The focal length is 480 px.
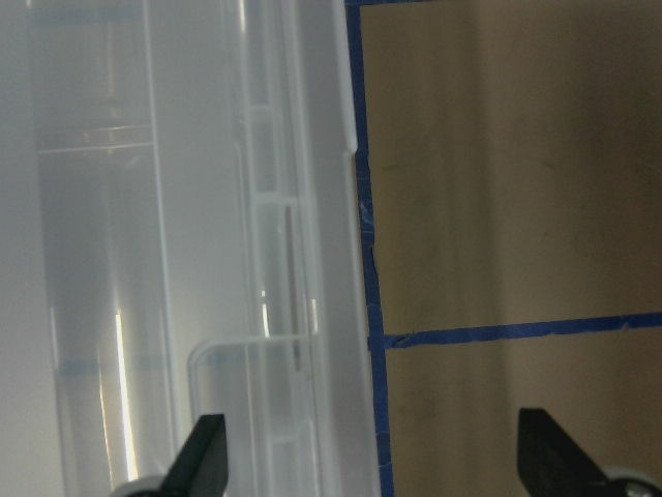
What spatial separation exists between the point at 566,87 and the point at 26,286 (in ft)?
1.290

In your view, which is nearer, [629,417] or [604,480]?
[604,480]

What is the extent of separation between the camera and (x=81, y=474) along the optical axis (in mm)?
322

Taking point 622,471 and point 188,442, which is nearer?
point 188,442

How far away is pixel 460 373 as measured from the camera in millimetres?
332

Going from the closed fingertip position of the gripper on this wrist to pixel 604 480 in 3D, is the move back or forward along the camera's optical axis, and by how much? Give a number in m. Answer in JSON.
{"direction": "back", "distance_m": 0.050}

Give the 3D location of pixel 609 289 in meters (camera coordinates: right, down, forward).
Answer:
(0.193, 0.028, 0.334)

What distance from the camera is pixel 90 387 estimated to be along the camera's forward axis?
32.3 centimetres

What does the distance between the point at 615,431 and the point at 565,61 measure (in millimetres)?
260

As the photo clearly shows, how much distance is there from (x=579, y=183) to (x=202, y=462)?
12.26 inches

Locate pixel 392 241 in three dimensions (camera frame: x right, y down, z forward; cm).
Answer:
(4.1, -0.5, 33.1)

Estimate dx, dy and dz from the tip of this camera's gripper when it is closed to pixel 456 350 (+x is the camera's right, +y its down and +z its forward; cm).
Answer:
(7.3, 1.3, 17.2)

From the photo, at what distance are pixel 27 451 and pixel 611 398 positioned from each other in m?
0.402

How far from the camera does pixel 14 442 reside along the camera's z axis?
1.057ft

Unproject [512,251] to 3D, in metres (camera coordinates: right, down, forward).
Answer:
(0.124, 0.002, 0.333)

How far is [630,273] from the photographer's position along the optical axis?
0.335 meters

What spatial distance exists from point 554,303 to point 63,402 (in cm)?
34.2

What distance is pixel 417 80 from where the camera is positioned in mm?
331

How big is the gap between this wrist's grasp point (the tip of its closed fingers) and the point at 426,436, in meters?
0.193

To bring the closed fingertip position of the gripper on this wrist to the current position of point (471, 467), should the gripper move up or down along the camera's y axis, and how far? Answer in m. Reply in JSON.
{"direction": "down", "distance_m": 0.094}

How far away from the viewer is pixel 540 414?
0.452 ft

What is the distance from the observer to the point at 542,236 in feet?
1.094

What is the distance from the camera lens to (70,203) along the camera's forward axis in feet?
1.059

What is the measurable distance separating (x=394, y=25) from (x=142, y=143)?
189 mm

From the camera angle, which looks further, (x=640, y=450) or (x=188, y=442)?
(x=640, y=450)
